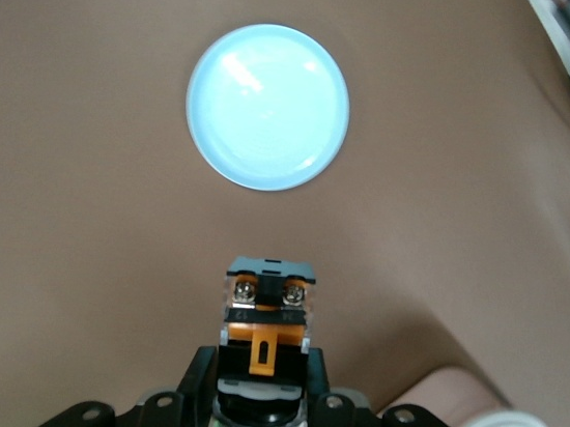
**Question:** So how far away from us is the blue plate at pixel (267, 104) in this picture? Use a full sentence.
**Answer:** Seen from the camera, the blue plate at pixel (267, 104) lies at a depth of 47.9 cm.

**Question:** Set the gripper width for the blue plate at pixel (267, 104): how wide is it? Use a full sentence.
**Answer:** The breadth of the blue plate at pixel (267, 104) is about 18.8 cm.

